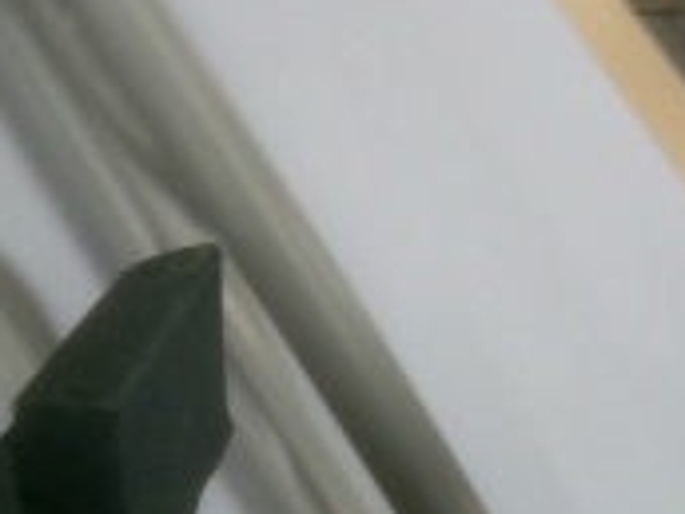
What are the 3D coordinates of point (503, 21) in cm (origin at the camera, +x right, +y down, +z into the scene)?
(8.0, -11.6, 42.1)

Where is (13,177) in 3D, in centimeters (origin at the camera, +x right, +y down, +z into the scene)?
(-9.9, -2.4, 26.8)

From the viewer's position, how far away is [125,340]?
0.252 feet

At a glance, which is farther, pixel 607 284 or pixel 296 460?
pixel 607 284

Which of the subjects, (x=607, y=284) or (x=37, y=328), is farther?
(x=607, y=284)

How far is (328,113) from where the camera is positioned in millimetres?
337

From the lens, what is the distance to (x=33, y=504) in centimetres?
6.8

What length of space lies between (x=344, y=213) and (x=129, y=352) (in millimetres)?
240

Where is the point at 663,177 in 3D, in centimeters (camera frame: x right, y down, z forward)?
(15.3, -3.8, 40.5)

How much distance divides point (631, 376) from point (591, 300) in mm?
33

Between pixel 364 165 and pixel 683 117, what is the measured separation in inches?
9.32

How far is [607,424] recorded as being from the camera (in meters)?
0.31

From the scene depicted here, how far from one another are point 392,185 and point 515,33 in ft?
0.45

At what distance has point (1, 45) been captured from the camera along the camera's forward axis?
0.958 ft

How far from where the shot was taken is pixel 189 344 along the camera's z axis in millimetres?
84

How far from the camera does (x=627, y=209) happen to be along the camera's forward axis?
0.38 metres

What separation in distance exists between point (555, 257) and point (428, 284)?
0.215 feet

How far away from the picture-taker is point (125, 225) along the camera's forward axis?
0.27 meters

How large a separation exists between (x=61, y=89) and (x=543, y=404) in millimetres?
196

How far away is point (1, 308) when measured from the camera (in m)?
0.24
